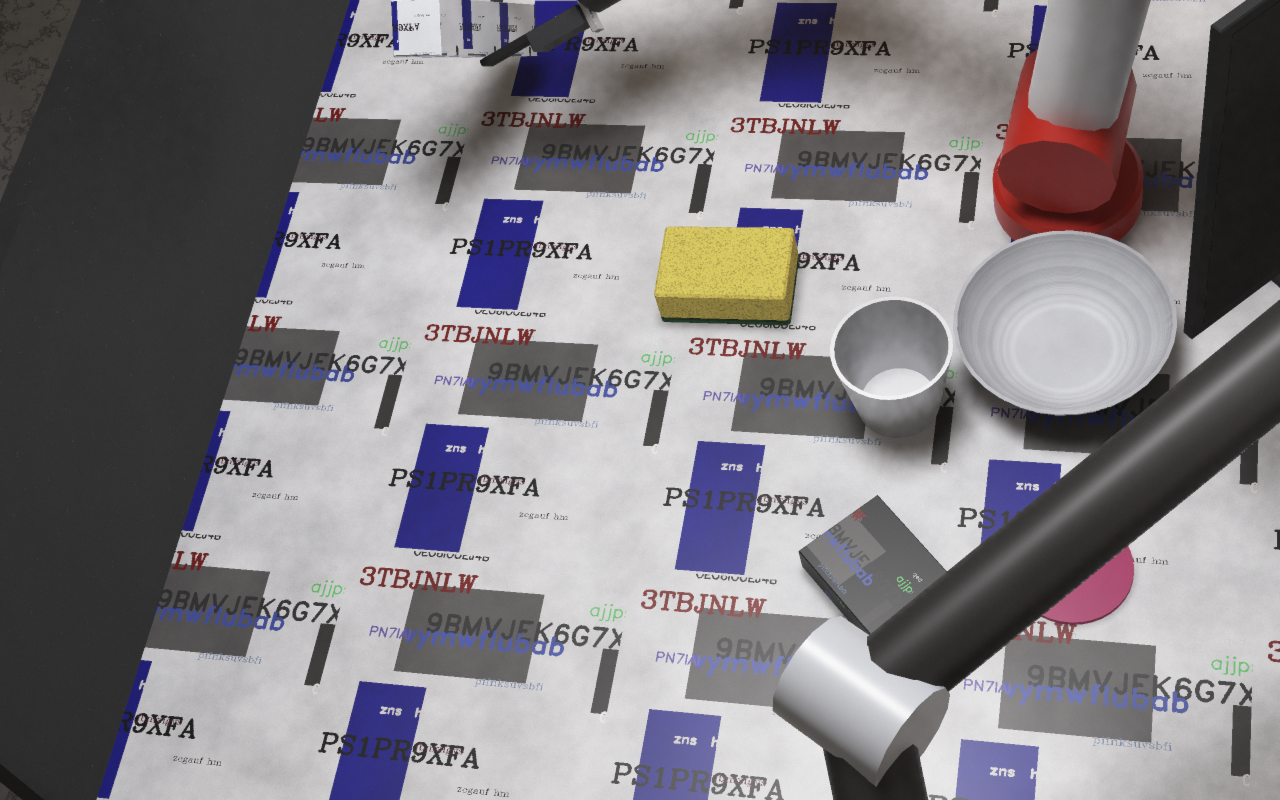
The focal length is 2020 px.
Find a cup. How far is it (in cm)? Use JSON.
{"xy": [893, 363], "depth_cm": 154.2}
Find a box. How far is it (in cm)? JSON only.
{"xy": [870, 565], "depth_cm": 143.9}
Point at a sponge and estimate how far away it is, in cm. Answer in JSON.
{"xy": [727, 275], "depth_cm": 157.5}
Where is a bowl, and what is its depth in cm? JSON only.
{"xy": [1065, 322], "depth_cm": 154.0}
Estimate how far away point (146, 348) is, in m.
1.517
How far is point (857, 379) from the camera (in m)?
1.528
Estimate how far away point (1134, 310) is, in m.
1.522
